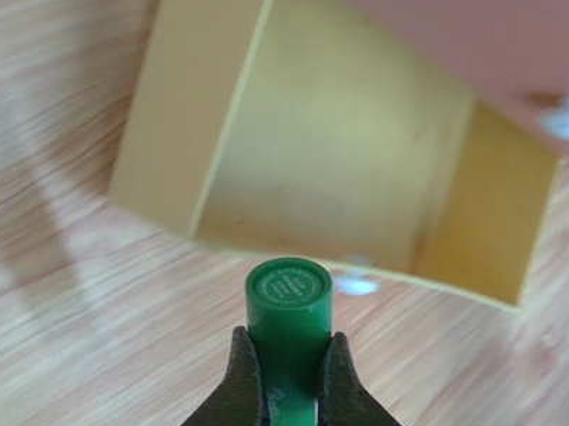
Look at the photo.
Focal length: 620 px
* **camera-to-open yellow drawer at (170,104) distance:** 18.7cm.
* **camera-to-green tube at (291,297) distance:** 11.5cm.
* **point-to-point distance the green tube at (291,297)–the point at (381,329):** 22.1cm.
